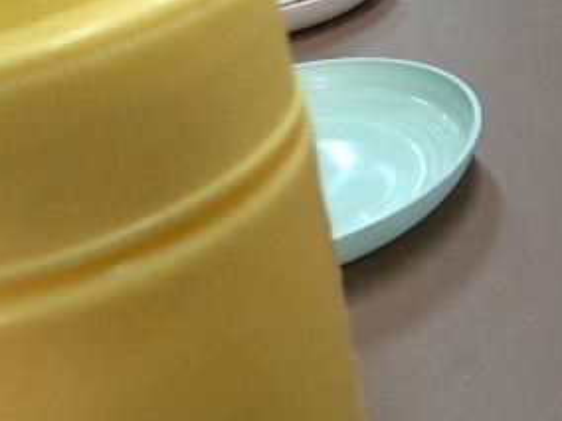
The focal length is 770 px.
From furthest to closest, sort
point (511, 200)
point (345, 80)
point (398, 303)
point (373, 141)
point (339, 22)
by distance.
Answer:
1. point (339, 22)
2. point (345, 80)
3. point (373, 141)
4. point (511, 200)
5. point (398, 303)

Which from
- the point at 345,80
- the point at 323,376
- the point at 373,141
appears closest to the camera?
the point at 323,376

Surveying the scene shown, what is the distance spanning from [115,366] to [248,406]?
0.021 meters

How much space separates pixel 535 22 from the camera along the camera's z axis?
49.0 centimetres

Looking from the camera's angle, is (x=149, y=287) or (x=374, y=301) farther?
(x=374, y=301)

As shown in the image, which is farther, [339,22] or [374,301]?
[339,22]

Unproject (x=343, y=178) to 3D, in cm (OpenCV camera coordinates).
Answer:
(3.0, -1.5, 36.2)

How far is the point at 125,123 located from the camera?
0.238ft

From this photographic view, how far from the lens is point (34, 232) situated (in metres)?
0.072

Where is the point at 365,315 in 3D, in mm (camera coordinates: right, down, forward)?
(31, 39, 284)

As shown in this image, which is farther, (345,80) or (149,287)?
(345,80)

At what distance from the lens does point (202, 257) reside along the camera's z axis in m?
0.086

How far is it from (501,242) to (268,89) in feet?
0.767

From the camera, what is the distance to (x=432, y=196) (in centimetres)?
30.0

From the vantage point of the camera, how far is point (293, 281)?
0.099 metres

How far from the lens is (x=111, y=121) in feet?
0.236

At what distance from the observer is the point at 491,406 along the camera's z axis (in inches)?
9.15

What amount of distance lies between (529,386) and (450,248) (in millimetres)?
81

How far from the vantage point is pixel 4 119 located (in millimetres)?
68

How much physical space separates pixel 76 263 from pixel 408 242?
0.250 m

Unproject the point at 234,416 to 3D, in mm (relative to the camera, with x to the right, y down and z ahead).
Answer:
(-6, 26, 96)
